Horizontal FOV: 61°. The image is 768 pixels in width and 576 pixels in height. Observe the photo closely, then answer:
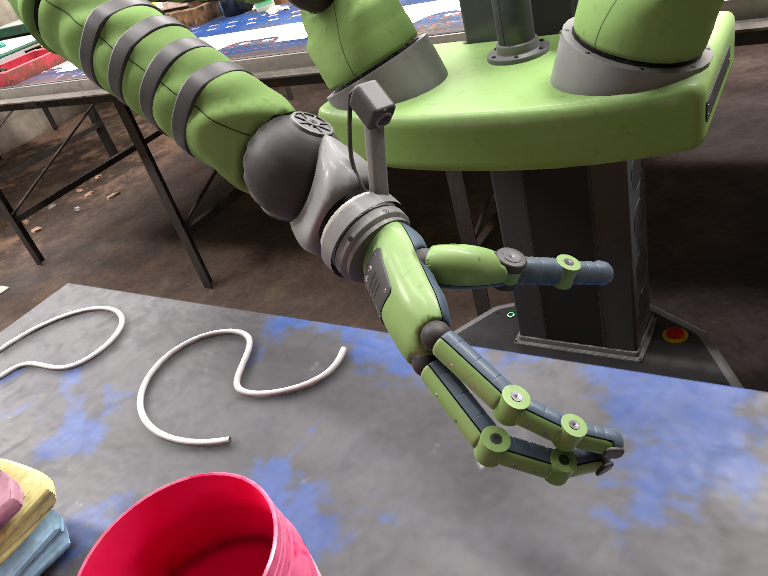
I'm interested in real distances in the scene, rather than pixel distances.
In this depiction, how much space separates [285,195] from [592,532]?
295 millimetres

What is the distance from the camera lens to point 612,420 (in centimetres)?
45.6

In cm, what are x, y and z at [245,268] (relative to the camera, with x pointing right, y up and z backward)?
(-53.8, 7.6, -255.5)

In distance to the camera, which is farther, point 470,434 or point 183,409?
point 183,409

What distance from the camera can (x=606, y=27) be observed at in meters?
0.710

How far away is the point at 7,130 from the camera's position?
5130 mm

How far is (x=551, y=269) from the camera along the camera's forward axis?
0.423 m

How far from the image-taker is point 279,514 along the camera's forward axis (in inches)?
12.20

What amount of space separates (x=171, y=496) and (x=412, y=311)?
0.160 m

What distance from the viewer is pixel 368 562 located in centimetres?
41.4

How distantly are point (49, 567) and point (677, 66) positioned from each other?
76.1 cm

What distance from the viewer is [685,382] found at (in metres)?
0.467

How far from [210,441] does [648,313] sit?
103.5 cm

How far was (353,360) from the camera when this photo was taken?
584mm

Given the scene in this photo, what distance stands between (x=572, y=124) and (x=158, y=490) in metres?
0.607

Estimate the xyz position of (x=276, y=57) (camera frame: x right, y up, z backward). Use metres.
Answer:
(-0.252, 0.540, -1.541)

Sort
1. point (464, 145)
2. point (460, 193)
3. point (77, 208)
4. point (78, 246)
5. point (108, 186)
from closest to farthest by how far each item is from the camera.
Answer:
point (464, 145), point (460, 193), point (78, 246), point (77, 208), point (108, 186)

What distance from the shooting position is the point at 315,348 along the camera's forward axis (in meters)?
0.613

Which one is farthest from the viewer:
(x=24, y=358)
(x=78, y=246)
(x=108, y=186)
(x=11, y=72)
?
(x=108, y=186)

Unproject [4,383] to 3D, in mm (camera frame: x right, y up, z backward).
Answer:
(-406, -102, -703)

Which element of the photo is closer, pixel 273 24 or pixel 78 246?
pixel 273 24

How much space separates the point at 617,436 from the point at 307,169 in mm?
263

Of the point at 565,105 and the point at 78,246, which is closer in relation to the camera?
the point at 565,105
